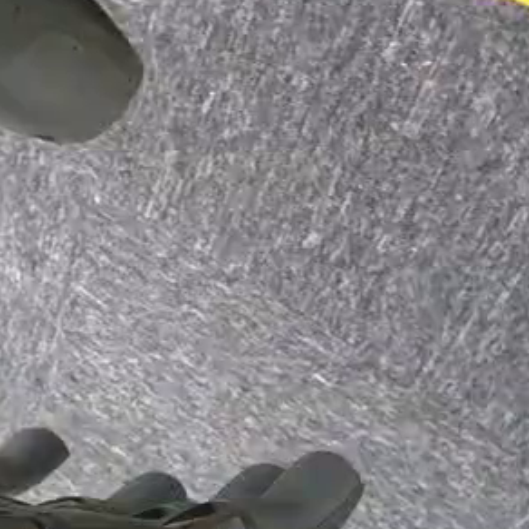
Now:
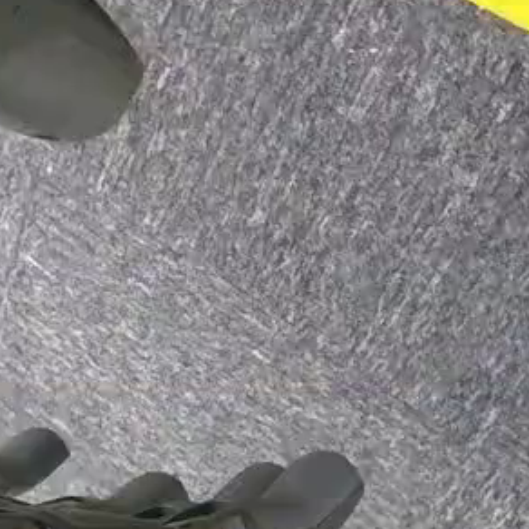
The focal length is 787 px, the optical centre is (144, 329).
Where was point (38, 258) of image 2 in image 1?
[90, 287]
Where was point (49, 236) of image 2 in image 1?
[100, 265]
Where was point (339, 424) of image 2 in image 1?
[407, 447]
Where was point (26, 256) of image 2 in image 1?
[77, 286]
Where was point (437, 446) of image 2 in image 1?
[514, 467]
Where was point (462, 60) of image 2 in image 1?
[523, 68]
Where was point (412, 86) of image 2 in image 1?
[469, 97]
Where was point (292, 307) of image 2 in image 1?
[353, 328]
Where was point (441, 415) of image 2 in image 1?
[516, 435]
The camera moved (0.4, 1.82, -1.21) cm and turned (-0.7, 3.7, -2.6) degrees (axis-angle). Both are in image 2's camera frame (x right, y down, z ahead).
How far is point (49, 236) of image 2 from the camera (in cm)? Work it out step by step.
Same point in image 1: (100, 265)
Lens distortion: small
With the camera's turn undone = (100, 265) rotated by (0.7, -3.7, 2.6) degrees = (52, 252)
Parallax in y = 252 - 236 = 16 px
Pixels from centre = 252 - 329 = -77 px
Depth = (focal length · move down - pixels from centre · move ahead) / parallax = (787 · 1.82 - (-77) · (-1.21)) / 16 = (1432.34 - 93.17) / 16 = 1339.17 / 16 = 83.7 cm
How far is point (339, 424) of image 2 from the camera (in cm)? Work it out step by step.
Same point in image 1: (407, 447)
Lens distortion: small
With the camera's turn undone = (407, 447) rotated by (0.7, -3.7, 2.6) degrees = (346, 445)
Parallax in y = 445 - 424 = 21 px
Pixels from centre = 445 - 329 = 116 px
Depth = (focal length · move down - pixels from centre · move ahead) / parallax = (787 · 1.82 - 116 · (-1.21)) / 21 = (1432.34 - (-140.36)) / 21 = 1572.7 / 21 = 74.9 cm
